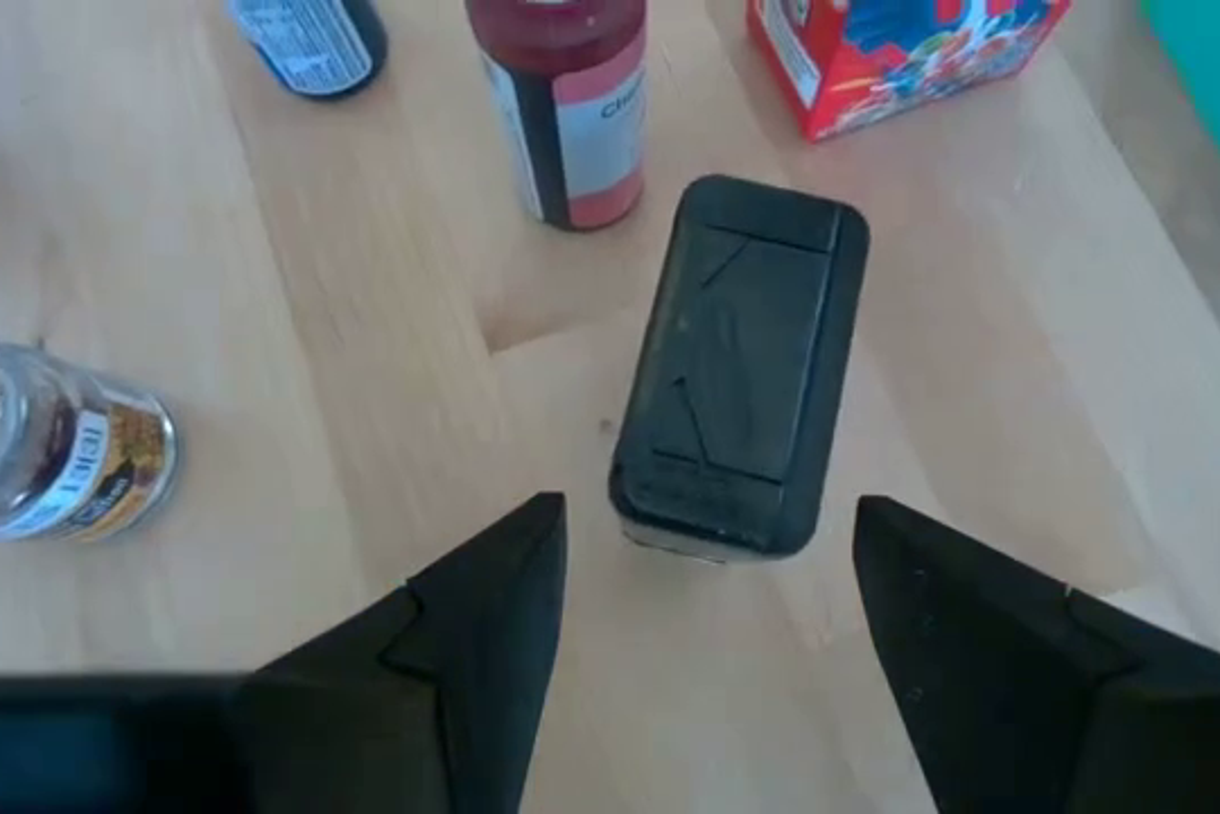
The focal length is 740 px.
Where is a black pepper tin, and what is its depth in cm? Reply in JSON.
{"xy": [737, 390], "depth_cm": 10.9}
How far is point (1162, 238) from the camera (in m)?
0.20
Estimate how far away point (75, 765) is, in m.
0.03
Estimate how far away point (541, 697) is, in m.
0.09
